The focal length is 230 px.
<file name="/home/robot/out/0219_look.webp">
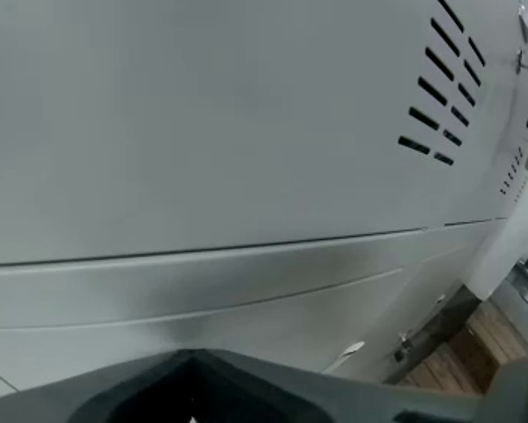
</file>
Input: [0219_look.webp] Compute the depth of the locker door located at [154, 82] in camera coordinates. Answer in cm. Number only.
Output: 3.8
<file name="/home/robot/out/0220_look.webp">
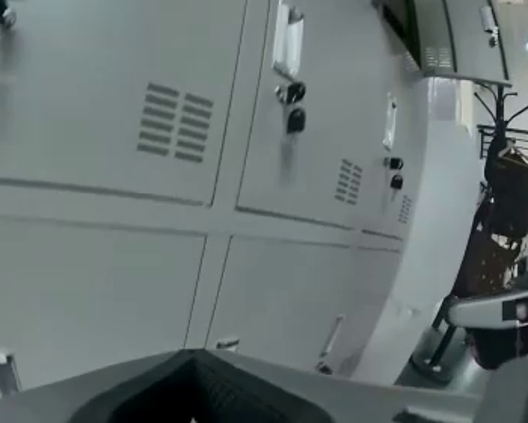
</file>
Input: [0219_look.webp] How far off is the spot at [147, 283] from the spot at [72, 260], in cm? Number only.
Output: 2.4
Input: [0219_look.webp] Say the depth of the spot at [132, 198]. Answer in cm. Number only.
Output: 4.6
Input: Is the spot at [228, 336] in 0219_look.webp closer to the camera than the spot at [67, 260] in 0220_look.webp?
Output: yes
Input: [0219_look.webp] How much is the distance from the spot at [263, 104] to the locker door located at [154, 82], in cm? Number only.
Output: 2.4
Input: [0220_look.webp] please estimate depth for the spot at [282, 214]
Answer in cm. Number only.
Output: 28.8
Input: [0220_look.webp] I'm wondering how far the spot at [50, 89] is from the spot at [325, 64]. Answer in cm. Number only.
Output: 32.1
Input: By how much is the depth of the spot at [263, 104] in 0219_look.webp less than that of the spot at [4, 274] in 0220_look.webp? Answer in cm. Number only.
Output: 5.0
